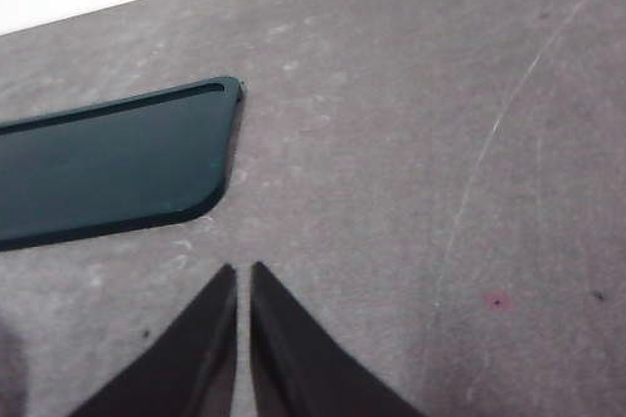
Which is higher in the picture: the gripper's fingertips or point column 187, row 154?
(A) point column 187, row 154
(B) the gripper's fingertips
A

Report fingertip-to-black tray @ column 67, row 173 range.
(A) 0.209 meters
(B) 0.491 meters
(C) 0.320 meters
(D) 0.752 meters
C

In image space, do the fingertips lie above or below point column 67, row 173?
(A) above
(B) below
B

